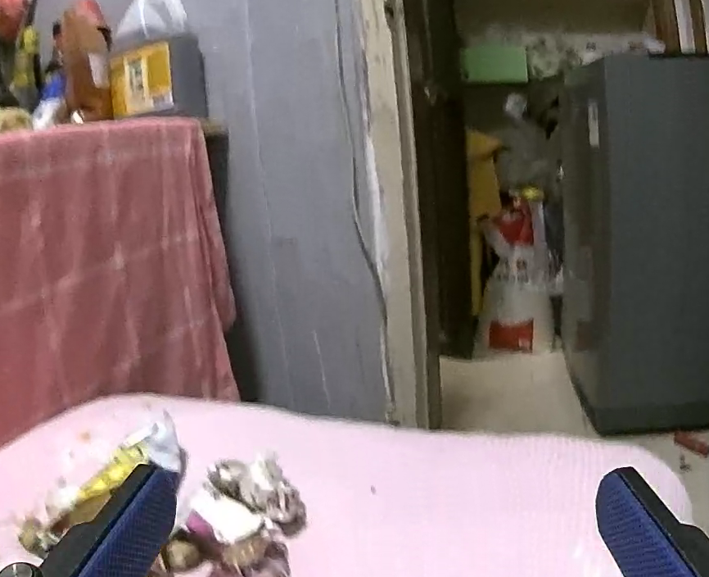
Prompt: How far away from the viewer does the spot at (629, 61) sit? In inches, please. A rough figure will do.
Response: 31

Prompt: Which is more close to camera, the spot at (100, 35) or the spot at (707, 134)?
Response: spot at (100, 35)

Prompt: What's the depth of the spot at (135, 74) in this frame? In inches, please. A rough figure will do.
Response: 24

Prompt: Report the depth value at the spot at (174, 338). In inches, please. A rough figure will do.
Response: 23

